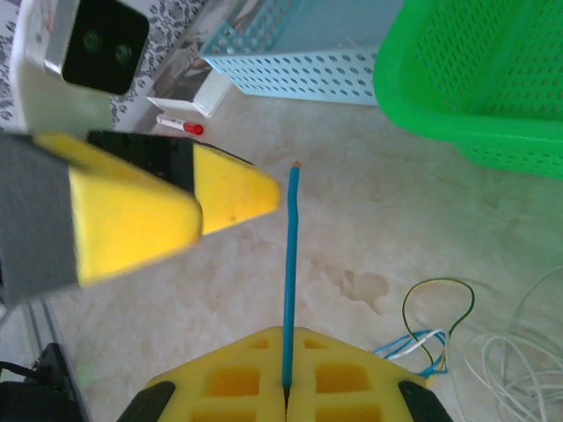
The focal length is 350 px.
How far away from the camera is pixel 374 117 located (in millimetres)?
339

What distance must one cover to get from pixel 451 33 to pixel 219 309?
0.307 meters

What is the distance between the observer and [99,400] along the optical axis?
38.3 cm

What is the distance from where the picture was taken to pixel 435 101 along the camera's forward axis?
0.820 feet

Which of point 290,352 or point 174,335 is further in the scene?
point 174,335

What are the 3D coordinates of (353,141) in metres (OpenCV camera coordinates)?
(0.070, -0.072, 0.340)

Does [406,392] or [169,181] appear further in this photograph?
[169,181]

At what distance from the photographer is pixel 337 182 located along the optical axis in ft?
1.080

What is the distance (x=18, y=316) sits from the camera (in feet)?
1.956

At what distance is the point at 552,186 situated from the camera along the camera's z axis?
225 millimetres

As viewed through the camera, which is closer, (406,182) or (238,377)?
(238,377)

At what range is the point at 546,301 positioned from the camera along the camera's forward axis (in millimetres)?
201

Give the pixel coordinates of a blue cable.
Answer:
(289, 265)

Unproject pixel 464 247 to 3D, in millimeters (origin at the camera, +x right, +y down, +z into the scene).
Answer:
(127, 23, 240)

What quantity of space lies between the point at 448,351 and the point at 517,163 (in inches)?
4.93

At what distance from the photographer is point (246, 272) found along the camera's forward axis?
1.129 feet

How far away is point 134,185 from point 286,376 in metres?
0.072

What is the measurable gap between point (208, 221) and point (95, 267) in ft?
0.359
